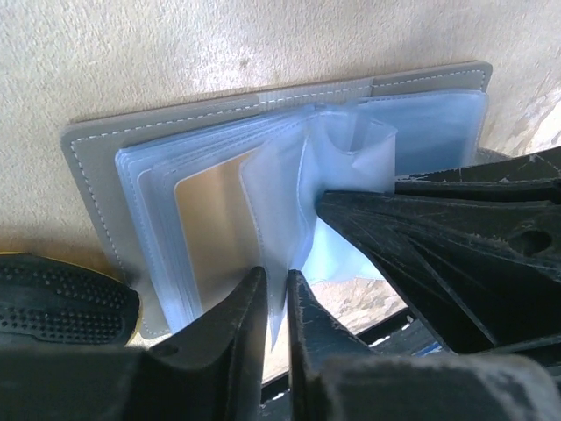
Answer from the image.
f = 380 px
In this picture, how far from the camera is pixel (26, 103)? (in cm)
10.0 cm.

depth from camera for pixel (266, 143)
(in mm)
132 mm.

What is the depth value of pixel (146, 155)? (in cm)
11.9 cm.

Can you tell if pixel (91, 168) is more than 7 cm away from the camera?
Yep.

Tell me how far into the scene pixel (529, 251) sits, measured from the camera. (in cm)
9.0 cm.

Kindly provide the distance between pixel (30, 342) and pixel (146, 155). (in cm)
6.3 cm.

